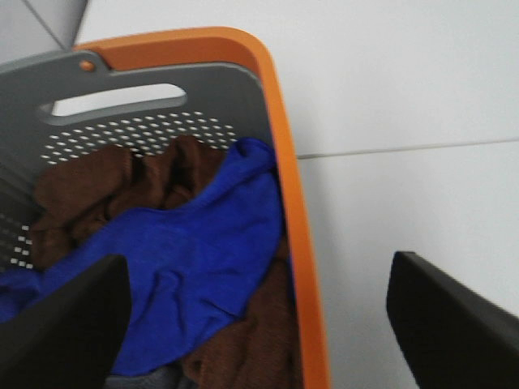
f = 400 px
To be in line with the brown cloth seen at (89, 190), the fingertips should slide 14.2 cm left.
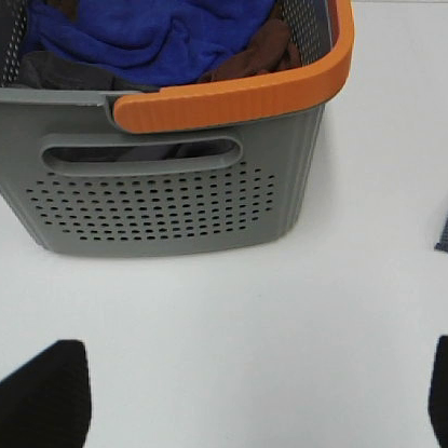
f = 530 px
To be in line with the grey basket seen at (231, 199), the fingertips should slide 1.6 cm left.
